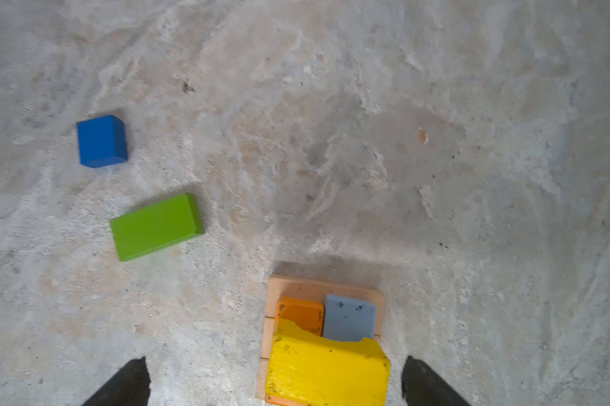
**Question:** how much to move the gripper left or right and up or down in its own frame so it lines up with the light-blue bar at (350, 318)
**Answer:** right: 4.7 centimetres; down: 4.1 centimetres

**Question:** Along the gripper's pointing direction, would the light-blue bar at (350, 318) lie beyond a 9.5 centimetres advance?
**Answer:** no

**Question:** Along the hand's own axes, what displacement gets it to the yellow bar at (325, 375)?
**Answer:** right: 2.7 centimetres; down: 4.4 centimetres; forward: 3.1 centimetres

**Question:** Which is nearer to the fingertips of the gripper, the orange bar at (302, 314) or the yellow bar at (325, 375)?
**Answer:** the yellow bar

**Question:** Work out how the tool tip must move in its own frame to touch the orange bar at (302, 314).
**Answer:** right: 1.9 centimetres; down: 4.2 centimetres; forward: 6.7 centimetres

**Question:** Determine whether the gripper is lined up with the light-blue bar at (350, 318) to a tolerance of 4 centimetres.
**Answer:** no

